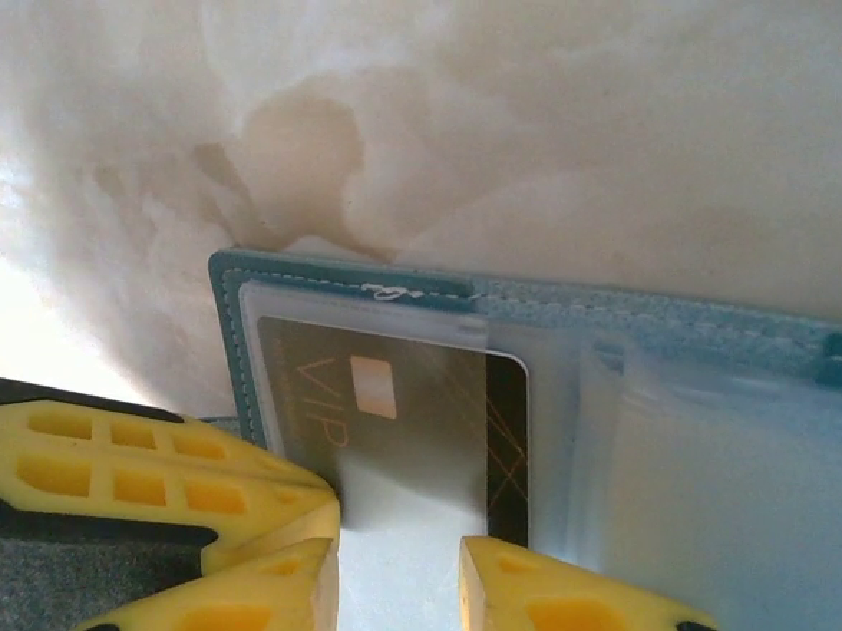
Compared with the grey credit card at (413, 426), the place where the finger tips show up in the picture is lower.
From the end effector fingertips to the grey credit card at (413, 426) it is 2 centimetres.
